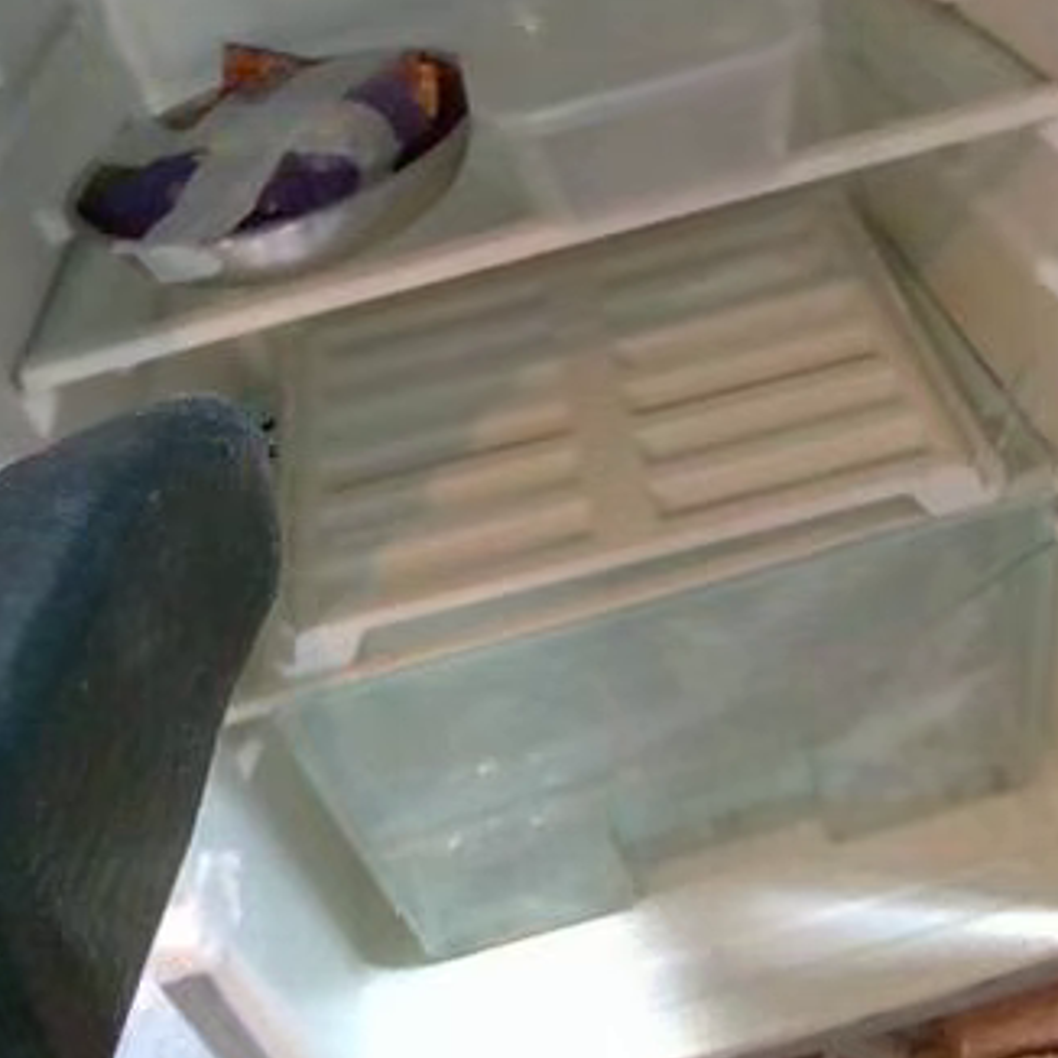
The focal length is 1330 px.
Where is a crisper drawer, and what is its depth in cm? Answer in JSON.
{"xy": [842, 692], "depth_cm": 64.3}
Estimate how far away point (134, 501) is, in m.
0.08
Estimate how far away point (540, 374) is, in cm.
66.7
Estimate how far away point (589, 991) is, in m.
0.67
